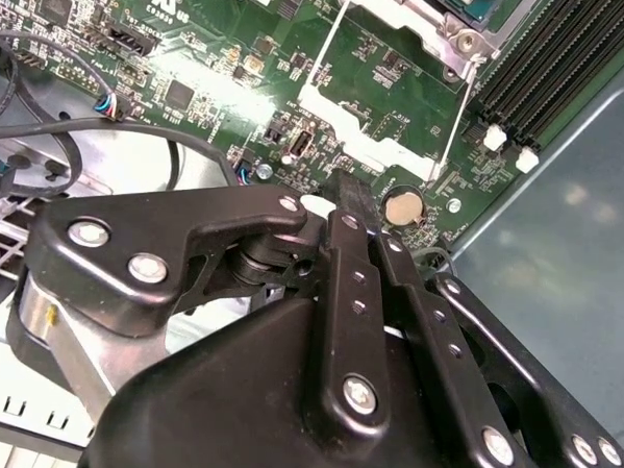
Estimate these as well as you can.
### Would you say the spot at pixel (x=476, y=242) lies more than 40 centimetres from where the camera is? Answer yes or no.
no

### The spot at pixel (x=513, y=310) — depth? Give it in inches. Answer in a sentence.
The estimated depth of the spot at pixel (x=513, y=310) from the camera is 7.0 inches.

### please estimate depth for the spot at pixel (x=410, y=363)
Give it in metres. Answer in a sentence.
The range from the camera to the spot at pixel (x=410, y=363) is 0.087 metres.

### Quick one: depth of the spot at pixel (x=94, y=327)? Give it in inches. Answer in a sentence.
The range from the camera to the spot at pixel (x=94, y=327) is 2.7 inches.

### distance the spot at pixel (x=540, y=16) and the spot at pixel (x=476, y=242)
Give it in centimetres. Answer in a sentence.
The distance separating the spot at pixel (x=540, y=16) and the spot at pixel (x=476, y=242) is roughly 10.8 centimetres.

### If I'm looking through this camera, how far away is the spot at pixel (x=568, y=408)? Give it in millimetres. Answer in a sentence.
Along the camera's viewing axis, the spot at pixel (x=568, y=408) is 93 millimetres out.

